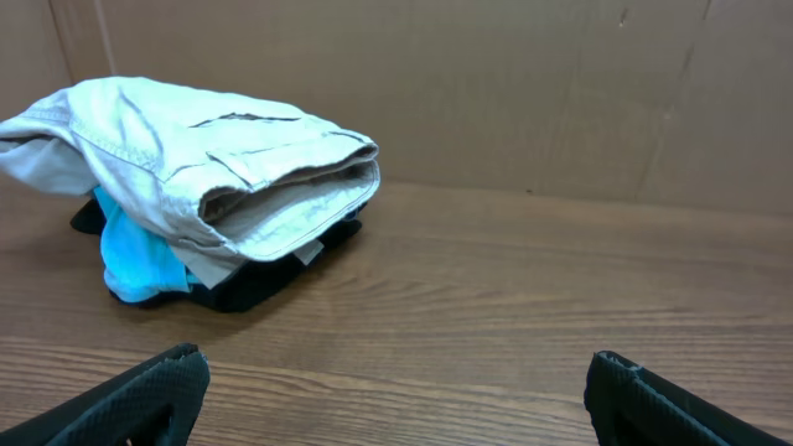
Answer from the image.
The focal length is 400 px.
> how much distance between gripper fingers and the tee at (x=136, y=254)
32.1 cm
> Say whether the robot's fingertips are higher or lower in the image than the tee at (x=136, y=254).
lower
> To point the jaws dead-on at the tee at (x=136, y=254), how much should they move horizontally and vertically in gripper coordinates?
left by 21.7 cm and down by 9.7 cm
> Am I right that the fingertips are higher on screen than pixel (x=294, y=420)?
yes
